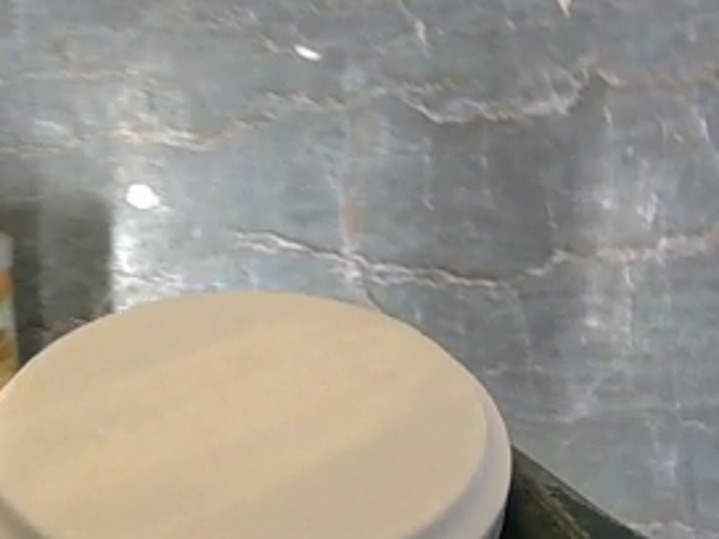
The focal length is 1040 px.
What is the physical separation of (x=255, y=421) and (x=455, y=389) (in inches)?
1.00

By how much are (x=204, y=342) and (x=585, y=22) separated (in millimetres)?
147

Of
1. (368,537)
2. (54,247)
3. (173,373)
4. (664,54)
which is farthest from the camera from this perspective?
(54,247)

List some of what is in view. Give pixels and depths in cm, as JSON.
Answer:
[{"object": "short orange can", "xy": [233, 490], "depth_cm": 10.7}]

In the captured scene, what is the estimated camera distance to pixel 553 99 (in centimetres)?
24.8

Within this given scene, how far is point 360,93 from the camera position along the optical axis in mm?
253

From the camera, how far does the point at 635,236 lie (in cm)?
25.0

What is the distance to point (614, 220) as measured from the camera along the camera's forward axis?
0.25 metres

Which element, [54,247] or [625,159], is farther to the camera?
[54,247]

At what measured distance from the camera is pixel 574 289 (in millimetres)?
253

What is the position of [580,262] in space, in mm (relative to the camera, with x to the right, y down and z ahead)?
(52, -1, 252)

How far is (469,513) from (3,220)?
19.6 centimetres

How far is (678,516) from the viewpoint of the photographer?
0.846 feet

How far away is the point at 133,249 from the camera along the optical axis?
0.27 meters

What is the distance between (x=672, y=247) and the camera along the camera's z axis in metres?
0.25

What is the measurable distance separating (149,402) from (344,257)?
0.14m

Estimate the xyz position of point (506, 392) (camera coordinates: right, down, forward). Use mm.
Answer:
(36, 31, 259)

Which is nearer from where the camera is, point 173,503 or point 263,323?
point 173,503
